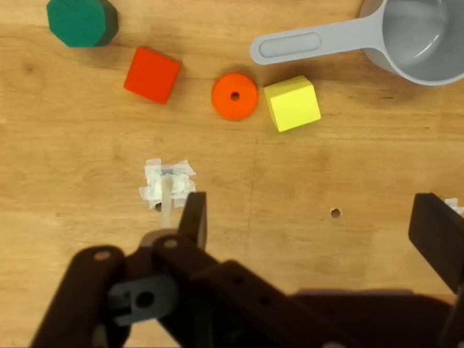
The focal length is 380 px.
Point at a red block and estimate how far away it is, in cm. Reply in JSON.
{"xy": [152, 74], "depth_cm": 27.4}
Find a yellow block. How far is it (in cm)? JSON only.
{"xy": [292, 104], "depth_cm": 28.9}
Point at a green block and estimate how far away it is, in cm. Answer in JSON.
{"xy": [78, 17], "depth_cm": 25.1}
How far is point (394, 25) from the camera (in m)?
0.30
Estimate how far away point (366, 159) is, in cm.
33.8
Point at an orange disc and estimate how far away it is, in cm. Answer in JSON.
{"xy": [235, 97], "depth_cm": 30.9}
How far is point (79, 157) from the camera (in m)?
0.32
